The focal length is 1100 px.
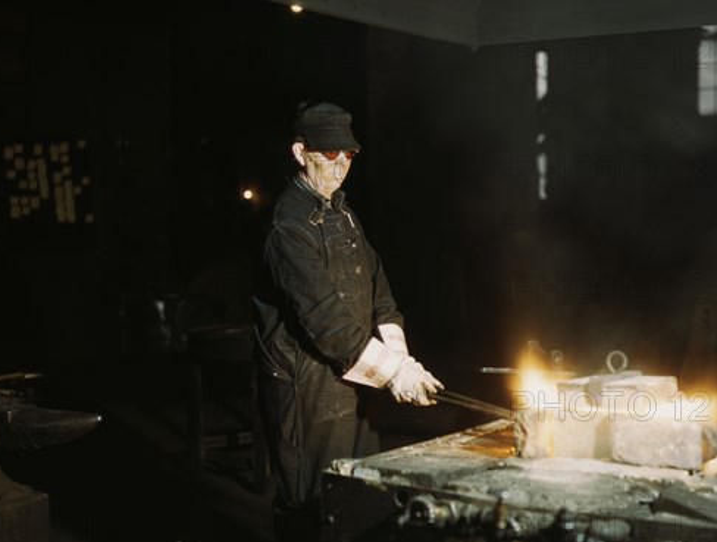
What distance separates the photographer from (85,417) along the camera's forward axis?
5125 millimetres

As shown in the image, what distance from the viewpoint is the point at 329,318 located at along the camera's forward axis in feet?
15.1

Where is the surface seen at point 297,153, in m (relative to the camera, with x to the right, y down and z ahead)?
(-0.27, -0.53, 4.92)

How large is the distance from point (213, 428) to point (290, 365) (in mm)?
5053

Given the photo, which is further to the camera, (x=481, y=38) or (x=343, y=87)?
(x=343, y=87)

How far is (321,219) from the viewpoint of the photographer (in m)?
4.86

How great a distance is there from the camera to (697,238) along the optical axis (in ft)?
81.7

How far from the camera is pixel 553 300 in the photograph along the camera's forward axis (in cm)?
1921

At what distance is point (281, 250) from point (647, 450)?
5.76ft

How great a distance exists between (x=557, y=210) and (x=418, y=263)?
742 cm

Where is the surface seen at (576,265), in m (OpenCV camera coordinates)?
(4.66, -0.13, 23.46)

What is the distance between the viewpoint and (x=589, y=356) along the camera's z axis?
568 inches

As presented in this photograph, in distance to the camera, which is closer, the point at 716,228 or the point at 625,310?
the point at 625,310

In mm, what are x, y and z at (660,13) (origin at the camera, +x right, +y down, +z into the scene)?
(1530, -1302, 5545)

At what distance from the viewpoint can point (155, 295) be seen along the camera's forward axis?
11009 millimetres

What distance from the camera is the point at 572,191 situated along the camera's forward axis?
23.3 meters

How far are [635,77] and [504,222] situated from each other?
5.01m

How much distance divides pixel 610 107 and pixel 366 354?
19.1 m

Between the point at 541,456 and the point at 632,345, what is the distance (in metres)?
12.0

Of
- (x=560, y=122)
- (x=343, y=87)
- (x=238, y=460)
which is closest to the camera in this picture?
(x=238, y=460)

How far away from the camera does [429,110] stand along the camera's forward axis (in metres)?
17.3

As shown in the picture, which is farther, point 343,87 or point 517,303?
point 517,303

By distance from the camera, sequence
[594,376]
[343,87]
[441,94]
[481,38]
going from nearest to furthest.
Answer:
[594,376], [481,38], [343,87], [441,94]
